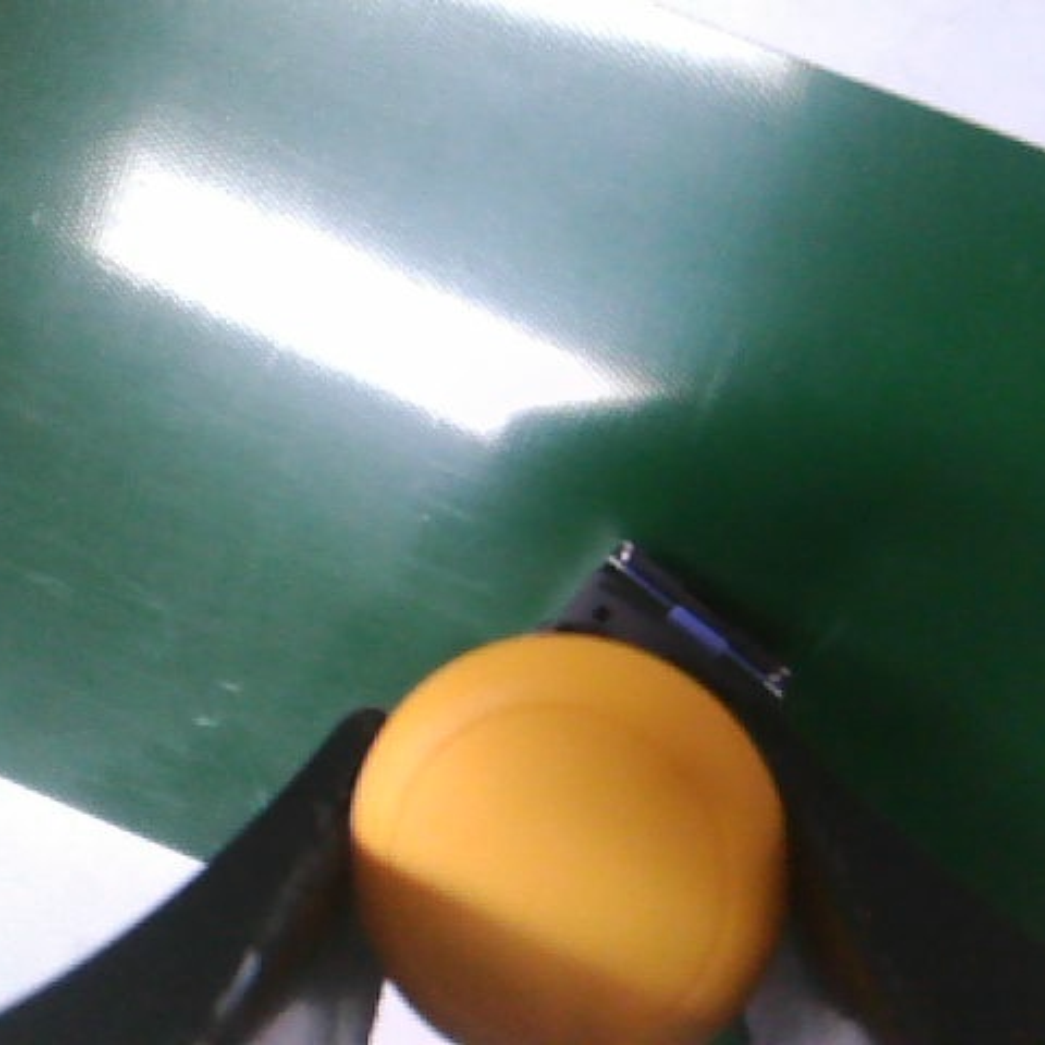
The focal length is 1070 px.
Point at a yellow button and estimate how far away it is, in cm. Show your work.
Pixel: (573, 854)
Opposite edges: (355, 839), (784, 839)
Size in pixels = 784 − 355 = 429 px
Actual size ≈ 3.5 cm
Distance from the camera = focal length × actual size ÷ size in pixels = 1070 × 3.5 ÷ 429 = 8.7 cm
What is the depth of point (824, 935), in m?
0.078
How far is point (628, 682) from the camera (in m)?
0.093
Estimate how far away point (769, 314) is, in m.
0.160
